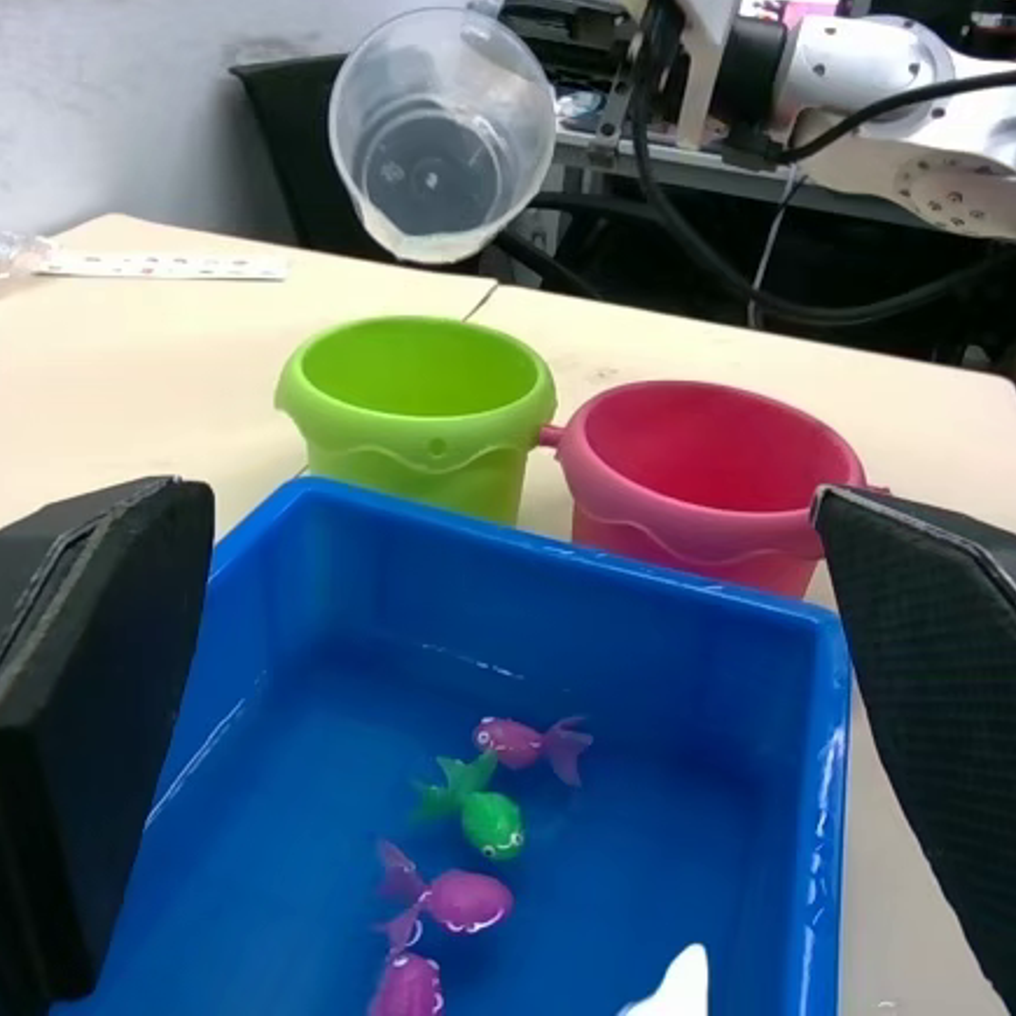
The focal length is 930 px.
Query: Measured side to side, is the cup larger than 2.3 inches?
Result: yes
